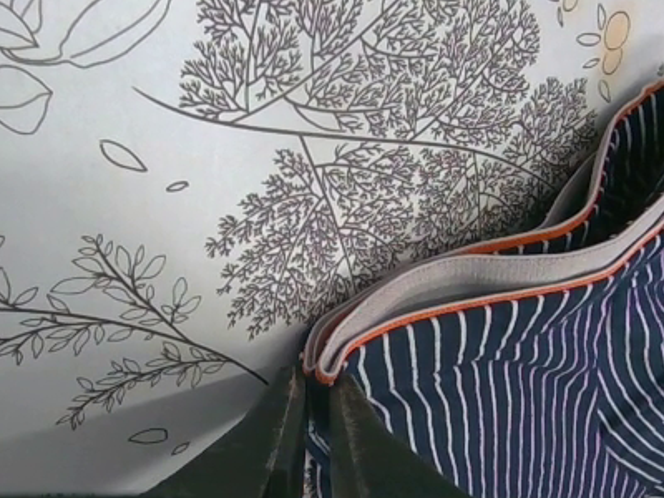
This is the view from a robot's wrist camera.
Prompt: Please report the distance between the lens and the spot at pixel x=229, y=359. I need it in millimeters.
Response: 137 mm, roughly.

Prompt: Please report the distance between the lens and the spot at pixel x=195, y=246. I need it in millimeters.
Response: 121 mm, roughly.

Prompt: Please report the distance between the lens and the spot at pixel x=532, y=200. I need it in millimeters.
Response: 182 mm, roughly.

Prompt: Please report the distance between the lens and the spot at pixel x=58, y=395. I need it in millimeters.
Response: 115 mm, roughly.

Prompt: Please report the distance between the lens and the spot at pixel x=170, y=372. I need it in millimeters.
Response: 128 mm, roughly.

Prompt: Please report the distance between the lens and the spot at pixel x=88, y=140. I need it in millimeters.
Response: 102 mm, roughly.

